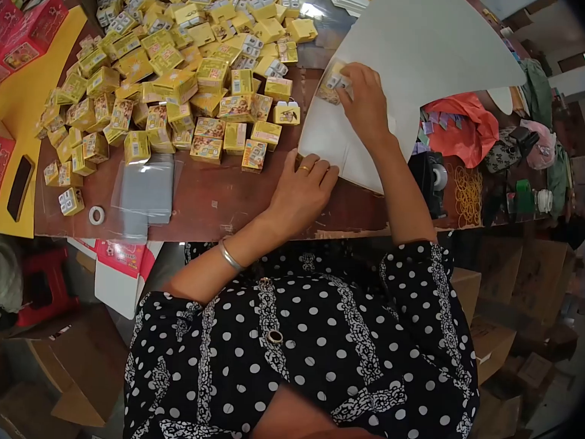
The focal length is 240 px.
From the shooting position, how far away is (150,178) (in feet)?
1.186

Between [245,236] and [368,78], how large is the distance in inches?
12.59

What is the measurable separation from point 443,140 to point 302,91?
39.7cm

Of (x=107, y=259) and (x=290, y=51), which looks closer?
(x=290, y=51)

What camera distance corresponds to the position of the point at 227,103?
319mm

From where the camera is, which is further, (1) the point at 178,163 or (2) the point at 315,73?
(2) the point at 315,73

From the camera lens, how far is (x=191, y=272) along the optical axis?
0.323m

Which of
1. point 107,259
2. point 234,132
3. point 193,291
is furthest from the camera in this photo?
point 107,259

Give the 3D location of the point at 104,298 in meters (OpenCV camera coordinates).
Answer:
(-0.814, 0.360, 0.737)

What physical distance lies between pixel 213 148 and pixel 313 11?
1.322 feet

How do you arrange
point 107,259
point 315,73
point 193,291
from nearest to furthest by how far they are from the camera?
point 193,291, point 315,73, point 107,259

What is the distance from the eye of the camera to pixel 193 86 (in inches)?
10.98

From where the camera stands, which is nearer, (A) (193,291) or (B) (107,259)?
(A) (193,291)

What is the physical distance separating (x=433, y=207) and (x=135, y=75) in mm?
624

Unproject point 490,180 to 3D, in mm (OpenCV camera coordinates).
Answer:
(657, -117, 556)

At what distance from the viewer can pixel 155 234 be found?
1.219 ft

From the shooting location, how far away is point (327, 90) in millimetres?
407

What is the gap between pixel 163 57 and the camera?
26.7 centimetres

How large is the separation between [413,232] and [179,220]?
401mm

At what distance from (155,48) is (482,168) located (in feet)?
2.929

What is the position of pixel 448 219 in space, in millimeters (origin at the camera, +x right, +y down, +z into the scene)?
(420, 2, 526)

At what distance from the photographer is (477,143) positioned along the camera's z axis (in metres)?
0.496

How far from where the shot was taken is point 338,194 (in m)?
0.448
